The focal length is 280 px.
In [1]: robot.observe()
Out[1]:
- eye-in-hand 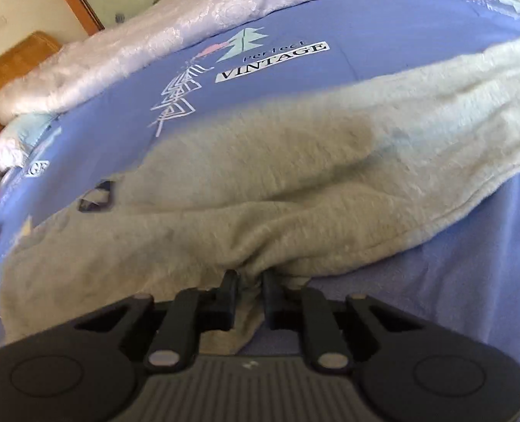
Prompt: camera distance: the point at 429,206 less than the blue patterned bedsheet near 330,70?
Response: Yes

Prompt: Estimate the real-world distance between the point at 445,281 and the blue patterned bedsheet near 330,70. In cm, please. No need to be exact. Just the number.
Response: 25

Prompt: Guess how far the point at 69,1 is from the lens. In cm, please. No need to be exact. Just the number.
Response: 130

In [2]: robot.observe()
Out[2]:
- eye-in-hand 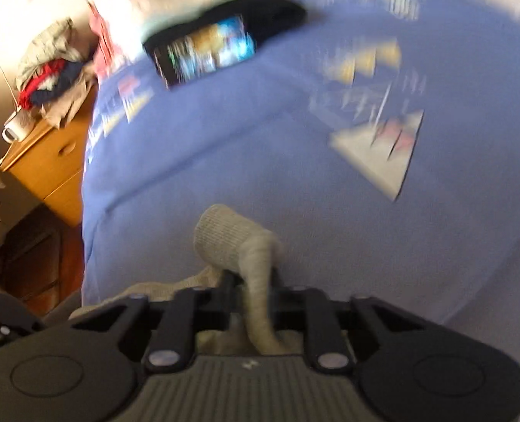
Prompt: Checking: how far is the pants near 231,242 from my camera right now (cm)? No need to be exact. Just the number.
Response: 14

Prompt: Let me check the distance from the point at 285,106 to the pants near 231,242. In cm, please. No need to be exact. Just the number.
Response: 25

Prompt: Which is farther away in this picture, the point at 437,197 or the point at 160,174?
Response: point at 160,174

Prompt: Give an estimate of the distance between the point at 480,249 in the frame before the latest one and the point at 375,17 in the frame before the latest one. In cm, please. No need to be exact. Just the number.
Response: 40

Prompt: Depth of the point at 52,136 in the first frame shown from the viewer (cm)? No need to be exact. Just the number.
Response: 65

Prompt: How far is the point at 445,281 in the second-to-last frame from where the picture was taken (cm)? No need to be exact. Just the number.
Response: 11

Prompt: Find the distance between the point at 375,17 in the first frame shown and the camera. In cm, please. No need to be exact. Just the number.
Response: 34

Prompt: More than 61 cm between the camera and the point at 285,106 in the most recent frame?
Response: No

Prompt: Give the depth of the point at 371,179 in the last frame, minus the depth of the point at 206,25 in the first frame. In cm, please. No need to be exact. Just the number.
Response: -33

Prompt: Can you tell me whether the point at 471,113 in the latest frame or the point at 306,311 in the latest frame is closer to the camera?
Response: point at 306,311 in the latest frame

